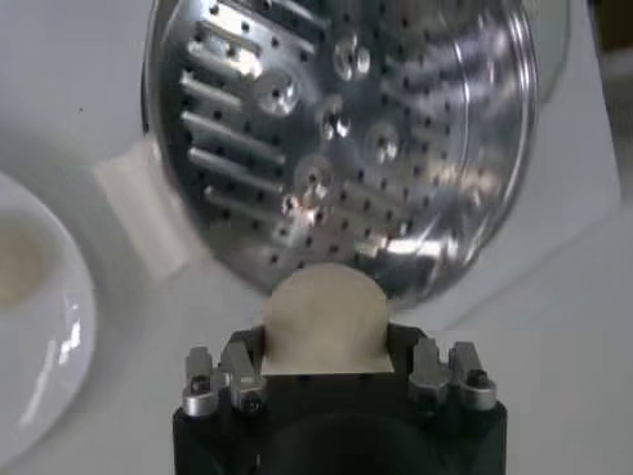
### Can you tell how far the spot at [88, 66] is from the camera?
41.2cm

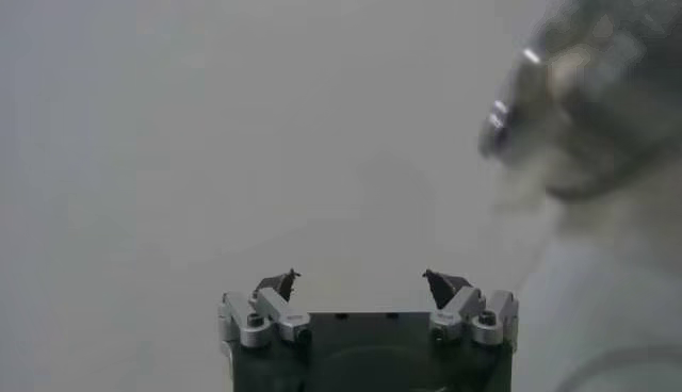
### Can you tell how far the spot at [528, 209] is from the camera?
59.9cm

